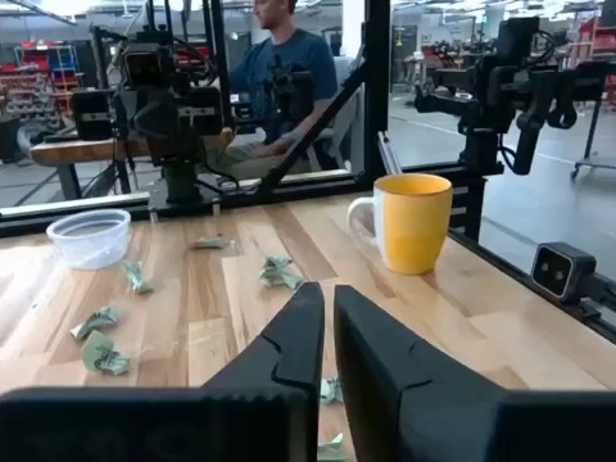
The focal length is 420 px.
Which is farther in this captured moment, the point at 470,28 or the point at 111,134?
the point at 470,28

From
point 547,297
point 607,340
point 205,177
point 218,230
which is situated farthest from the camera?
point 205,177

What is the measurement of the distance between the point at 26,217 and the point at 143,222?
8.42 inches

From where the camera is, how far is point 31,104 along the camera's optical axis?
379.4cm

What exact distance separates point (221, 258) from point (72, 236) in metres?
0.190

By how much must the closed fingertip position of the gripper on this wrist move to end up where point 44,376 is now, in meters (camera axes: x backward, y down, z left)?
(-0.243, 0.108, 0.238)

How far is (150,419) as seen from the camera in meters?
0.035

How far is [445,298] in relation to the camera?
44.4cm

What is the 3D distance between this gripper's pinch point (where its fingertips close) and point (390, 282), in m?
0.381

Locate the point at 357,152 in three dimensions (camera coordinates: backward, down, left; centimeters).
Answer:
(-80.8, -15.2, -9.4)

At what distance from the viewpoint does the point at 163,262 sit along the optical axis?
0.556 meters

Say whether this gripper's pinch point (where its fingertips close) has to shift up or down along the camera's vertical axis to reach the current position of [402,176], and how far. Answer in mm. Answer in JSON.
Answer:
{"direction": "up", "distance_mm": 87}

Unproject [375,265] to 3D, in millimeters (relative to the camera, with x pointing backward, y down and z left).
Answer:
(-520, 42, -83)

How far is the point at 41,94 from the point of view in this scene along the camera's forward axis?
3777 millimetres

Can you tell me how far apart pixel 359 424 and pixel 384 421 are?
0.016 m

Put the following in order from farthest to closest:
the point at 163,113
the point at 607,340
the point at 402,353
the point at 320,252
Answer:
the point at 320,252 > the point at 163,113 > the point at 607,340 > the point at 402,353

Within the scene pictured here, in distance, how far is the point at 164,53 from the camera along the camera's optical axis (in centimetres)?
53.1

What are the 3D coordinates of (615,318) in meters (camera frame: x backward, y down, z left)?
(-0.392, 0.082, -0.286)

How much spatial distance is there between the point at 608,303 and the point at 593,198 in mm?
3229

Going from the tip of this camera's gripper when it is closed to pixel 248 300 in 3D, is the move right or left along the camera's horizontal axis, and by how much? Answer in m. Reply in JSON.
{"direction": "left", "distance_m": 0.073}

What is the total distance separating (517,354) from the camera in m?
0.357

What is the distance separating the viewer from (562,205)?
2.951 m

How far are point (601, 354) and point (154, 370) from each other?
14.95 inches

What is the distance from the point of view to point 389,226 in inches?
18.70

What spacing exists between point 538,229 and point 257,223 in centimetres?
247.9

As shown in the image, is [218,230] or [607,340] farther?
[218,230]

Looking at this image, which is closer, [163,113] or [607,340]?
[607,340]
